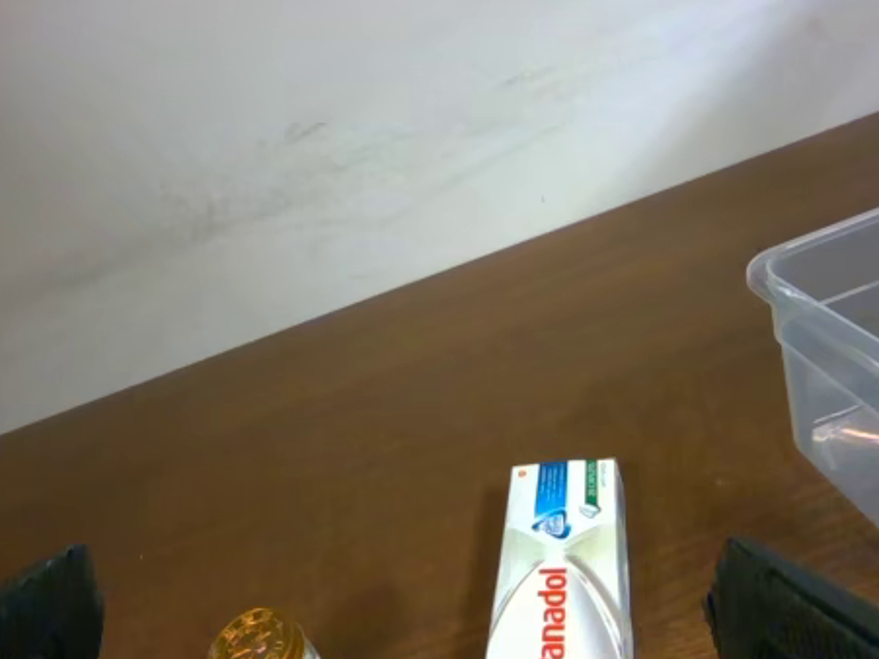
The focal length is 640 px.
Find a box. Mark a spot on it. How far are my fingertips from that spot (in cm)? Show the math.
Where the fingertips would meet: pixel (403, 575), depth ≈ 9.5 cm
Box: pixel (558, 638), depth ≈ 23.4 cm
Ahead = object depth - fingertip depth = 23.4 - 9.5 = 13.9 cm
Right of the fingertips ≈ 5.6 cm
Down from the fingertips ≈ 7.3 cm
Distance = sqrt(ahead^2 + right^2 + down^2) = sqrt(13.9^2 + 5.6^2 + 7.3^2) = 16.7 cm
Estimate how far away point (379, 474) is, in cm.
39.5
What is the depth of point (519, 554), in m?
0.273
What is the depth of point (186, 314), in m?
0.625
